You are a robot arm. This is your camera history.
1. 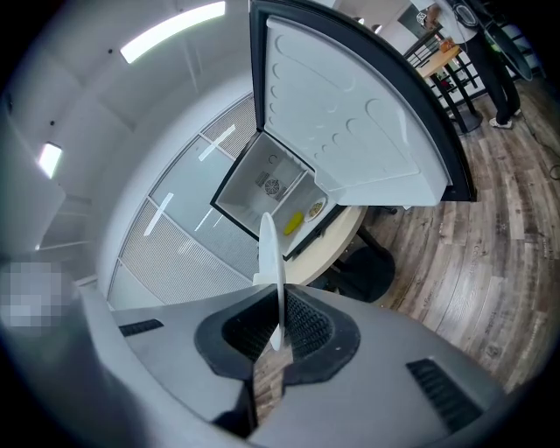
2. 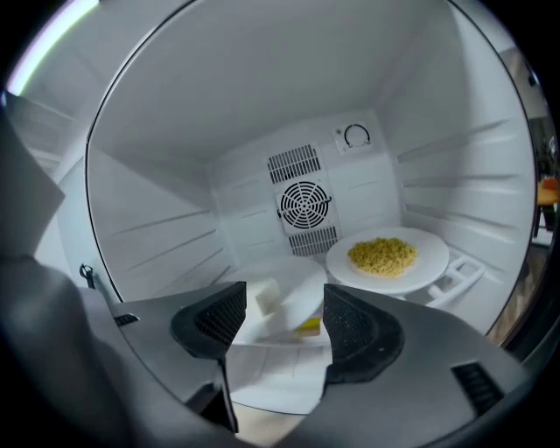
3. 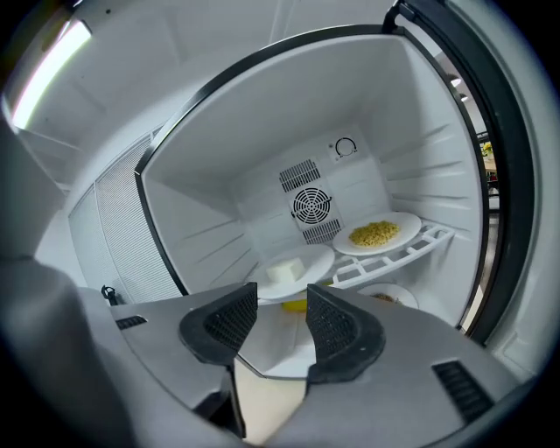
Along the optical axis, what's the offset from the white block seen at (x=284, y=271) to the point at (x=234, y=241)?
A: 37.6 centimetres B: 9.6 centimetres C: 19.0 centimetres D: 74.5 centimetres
B
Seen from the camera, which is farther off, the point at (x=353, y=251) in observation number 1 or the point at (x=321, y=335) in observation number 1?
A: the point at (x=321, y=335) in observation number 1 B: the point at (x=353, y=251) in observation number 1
B
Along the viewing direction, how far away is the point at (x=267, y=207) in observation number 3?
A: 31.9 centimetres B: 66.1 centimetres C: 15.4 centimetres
A
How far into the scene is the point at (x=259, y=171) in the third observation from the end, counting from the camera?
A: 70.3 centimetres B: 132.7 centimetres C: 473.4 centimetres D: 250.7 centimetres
A
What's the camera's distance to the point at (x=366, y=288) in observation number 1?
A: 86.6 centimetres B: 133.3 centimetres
A
